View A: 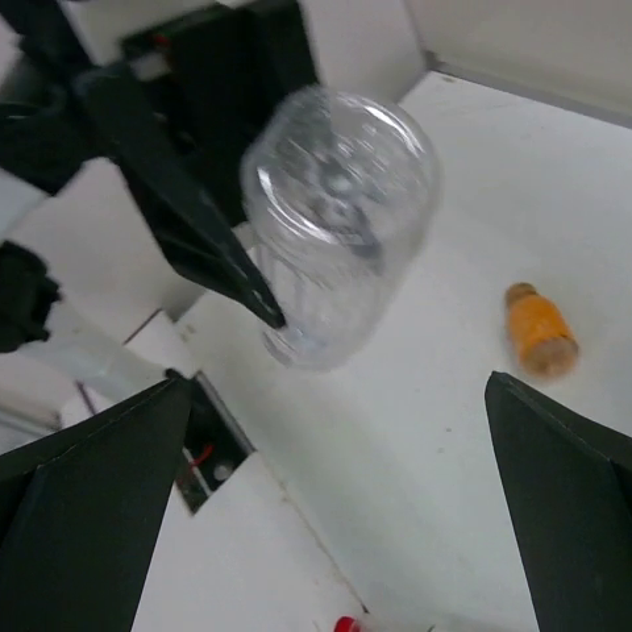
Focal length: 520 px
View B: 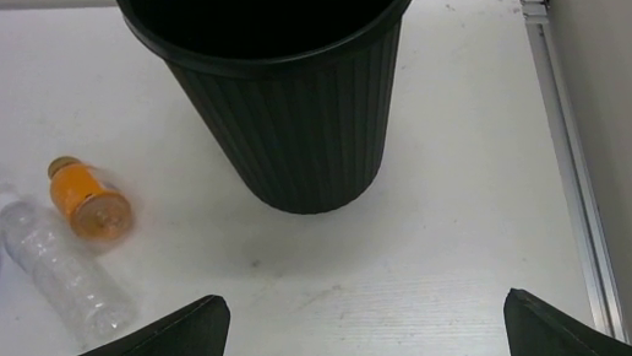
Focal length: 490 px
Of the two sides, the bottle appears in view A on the right.
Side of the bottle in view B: left.
